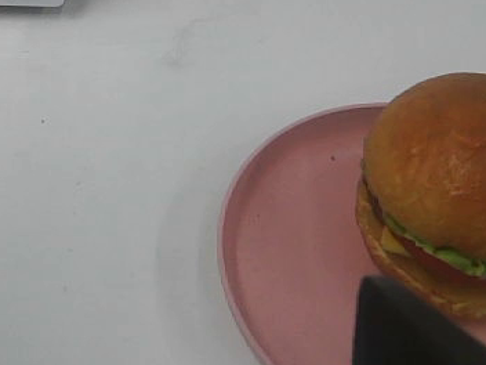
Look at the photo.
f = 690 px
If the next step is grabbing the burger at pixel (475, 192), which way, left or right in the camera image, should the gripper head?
right
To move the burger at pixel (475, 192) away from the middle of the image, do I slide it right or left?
right
